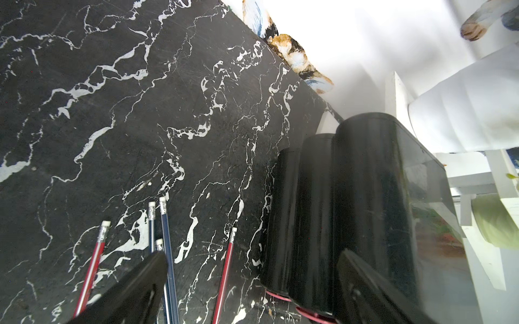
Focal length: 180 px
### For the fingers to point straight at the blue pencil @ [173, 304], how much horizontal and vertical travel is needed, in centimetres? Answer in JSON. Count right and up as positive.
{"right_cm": -8.8, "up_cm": -13.8}

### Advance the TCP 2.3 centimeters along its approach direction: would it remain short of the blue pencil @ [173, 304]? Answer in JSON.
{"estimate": true}

